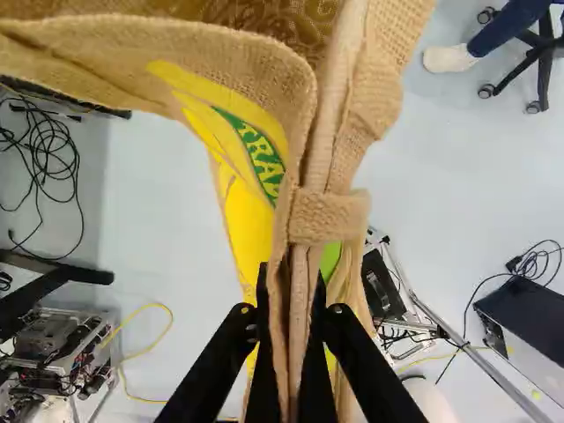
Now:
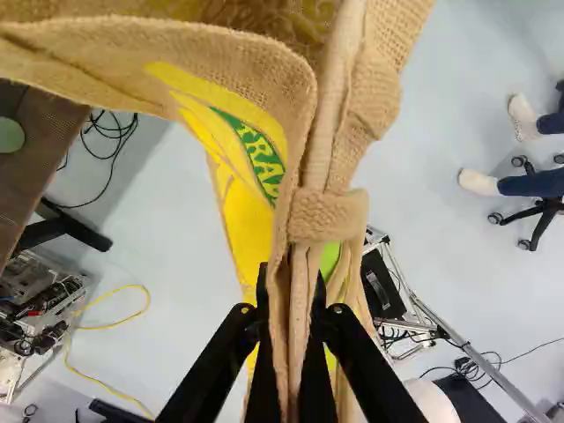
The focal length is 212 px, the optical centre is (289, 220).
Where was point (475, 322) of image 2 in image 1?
[511, 216]
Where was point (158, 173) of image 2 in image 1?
[119, 194]
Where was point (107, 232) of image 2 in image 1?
[106, 266]
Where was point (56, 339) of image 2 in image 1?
[105, 375]
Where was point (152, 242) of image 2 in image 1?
[147, 260]
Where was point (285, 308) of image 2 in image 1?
moved
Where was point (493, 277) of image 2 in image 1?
[512, 159]
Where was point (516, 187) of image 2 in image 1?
[488, 39]
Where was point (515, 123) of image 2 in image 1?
out of view
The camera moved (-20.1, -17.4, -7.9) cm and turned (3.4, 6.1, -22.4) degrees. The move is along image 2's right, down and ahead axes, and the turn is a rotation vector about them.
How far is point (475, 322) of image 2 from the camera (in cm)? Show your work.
In image 1: (511, 216)
Lens distortion: too large to triangulate
Estimated depth ≈ 150.3 cm
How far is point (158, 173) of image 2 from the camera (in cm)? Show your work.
In image 1: (119, 194)
Lens distortion: small
Corrected for the turn = (119, 194) rotated by (-3.4, -6.1, 22.4) degrees = (105, 132)
Shift in x = 105 - 158 = -53 px
Pixels from centre = 105 - 289 = -184 px
Depth = (focal length × move right - pixels from centre × move ahead) / shift = (212 × (-20.1) - (-184) × (-7.9)) / (-53) = (-4261.2 - 1453.6) / (-53) = -5714.8 / (-53) = 107.8 cm
